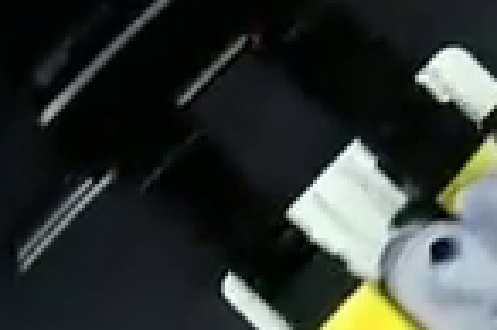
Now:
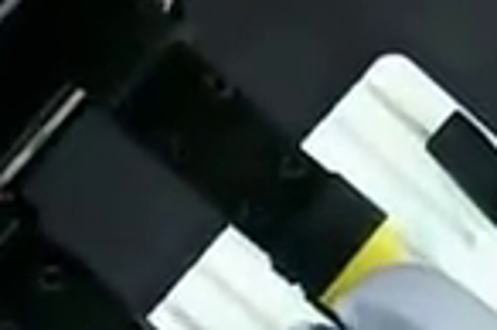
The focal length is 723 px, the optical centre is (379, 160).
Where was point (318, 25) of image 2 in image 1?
[387, 20]
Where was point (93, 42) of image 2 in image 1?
out of view
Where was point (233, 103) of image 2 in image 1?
[375, 45]
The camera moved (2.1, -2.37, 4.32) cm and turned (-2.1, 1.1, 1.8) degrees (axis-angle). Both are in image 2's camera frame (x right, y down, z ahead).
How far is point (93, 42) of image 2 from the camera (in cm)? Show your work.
Match in image 1: out of view, so can't triangulate
Depth by eye ≈ 11.7 cm
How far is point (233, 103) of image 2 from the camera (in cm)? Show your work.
Match in image 1: (375, 45)
Lens distortion: small
With the camera's turn undone = (375, 45) rotated by (2.1, -1.1, -1.8) degrees = (357, 18)
Shift in x = 357 - 233 = 124 px
Pixels from centre = 357 - 379 = -22 px
Depth = (focal length * move right - pixels from centre * move ahead) / shift = (723 * 2.1 - (-22) * 4.32) / 124 = (1518.3 - (-95.04)) / 124 = 1613.34 / 124 = 13.0 cm
